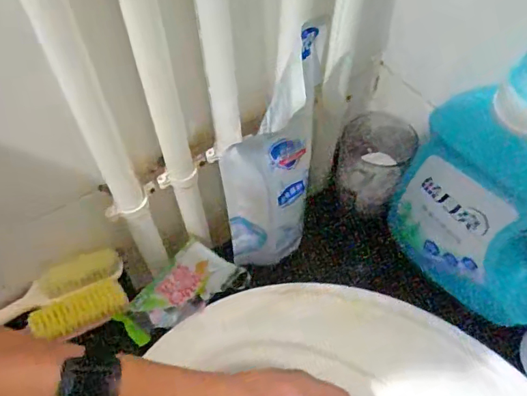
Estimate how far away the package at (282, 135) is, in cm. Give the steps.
Opposite edges: (302, 26), (272, 265)
Real size ≈ 22.2 cm
Size in the image = sqrt((302 - 272)^2 + (265 - 26)^2) = 241 px
Focal length ≈ 490 px
Depth = focal length * real size / size in the image = 490 * 22.2 / 241 = 45.1 cm
